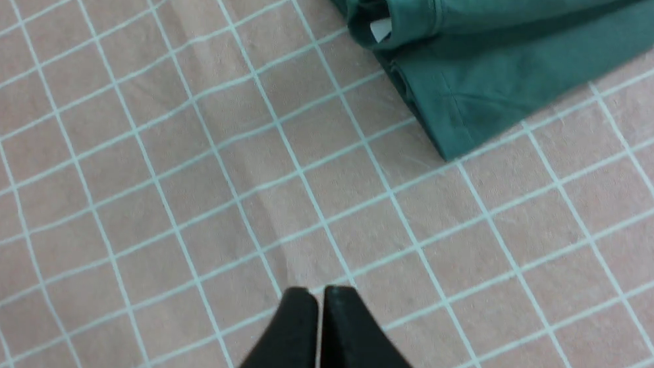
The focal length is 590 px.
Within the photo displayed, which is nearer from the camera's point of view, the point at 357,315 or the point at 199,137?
the point at 357,315

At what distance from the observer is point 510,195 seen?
381mm

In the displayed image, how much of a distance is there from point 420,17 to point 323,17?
0.316ft

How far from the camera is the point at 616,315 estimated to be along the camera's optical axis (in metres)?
0.362

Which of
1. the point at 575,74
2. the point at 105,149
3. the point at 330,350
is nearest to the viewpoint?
the point at 330,350

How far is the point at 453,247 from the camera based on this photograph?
1.242 ft

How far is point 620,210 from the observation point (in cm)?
37.2

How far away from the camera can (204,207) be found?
1.311 feet

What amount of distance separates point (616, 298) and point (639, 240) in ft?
0.125

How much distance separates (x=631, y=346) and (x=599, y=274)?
44 millimetres

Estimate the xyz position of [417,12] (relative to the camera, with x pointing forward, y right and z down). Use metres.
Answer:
(0.338, 0.051, -0.097)

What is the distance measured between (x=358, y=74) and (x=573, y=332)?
0.692ft

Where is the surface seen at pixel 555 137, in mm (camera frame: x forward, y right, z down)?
(384, 145, -29)

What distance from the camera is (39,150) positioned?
0.420m

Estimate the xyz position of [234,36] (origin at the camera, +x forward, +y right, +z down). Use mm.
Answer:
(420, -65, -105)

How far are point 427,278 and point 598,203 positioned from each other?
115 millimetres

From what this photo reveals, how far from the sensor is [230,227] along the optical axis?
0.395 m

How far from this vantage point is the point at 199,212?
1.311ft

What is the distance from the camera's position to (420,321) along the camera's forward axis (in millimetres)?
372

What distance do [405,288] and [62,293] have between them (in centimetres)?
22.5

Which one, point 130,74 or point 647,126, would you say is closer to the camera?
point 647,126

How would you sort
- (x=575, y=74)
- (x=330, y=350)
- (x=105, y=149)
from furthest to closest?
(x=105, y=149), (x=575, y=74), (x=330, y=350)
